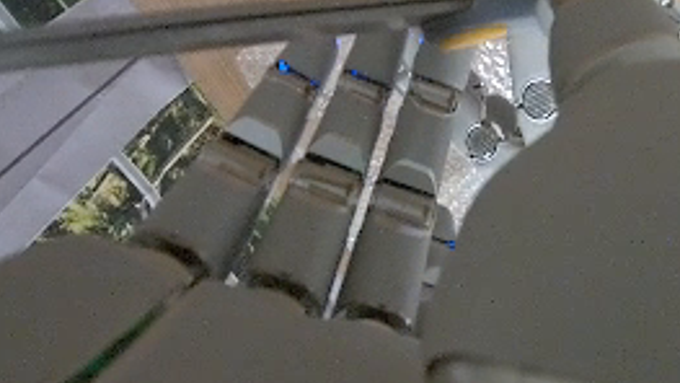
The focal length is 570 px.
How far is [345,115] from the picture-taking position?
0.431 feet

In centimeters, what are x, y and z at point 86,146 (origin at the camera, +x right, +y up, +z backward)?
(-19.6, 3.5, -52.0)

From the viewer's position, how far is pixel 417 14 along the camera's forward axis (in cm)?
13.5

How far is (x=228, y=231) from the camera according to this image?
11.0 centimetres

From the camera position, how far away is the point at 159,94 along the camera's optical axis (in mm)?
571

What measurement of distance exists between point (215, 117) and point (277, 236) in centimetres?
52.0

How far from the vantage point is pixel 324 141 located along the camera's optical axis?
0.421 feet

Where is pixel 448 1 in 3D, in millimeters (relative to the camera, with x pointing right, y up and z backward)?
(26, 41, -130)

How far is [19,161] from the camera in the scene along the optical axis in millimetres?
482

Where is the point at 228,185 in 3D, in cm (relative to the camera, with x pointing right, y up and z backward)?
(-2.0, 0.1, -11.6)

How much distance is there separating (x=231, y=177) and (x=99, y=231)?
439 millimetres

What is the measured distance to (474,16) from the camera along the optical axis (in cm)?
13.0

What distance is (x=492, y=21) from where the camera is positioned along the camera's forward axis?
129 mm

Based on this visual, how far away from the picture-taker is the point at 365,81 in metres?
0.14
